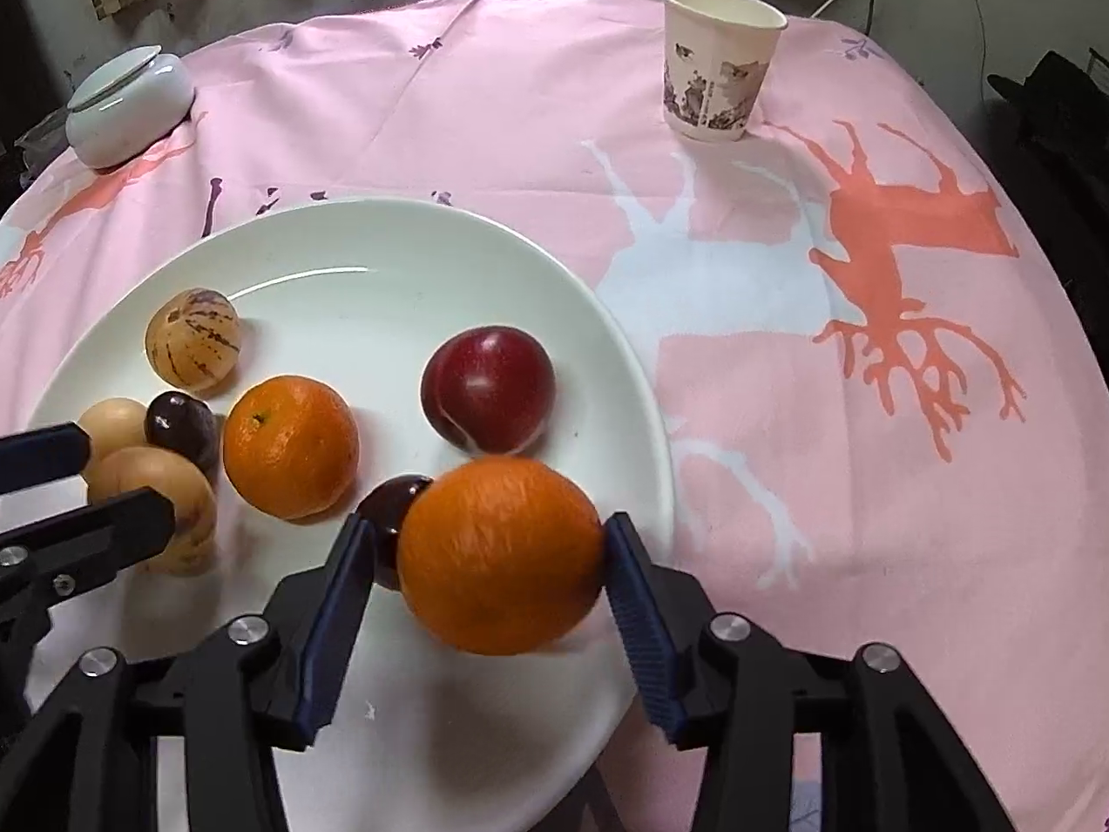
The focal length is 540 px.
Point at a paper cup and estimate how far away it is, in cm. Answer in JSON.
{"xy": [722, 36], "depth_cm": 20.9}
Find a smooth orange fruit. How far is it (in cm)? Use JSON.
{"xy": [499, 551], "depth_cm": 10.0}
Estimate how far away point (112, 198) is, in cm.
33.7
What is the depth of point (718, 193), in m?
0.237
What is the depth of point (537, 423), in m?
0.154
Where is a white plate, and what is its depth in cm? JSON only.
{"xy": [442, 755], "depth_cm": 11.9}
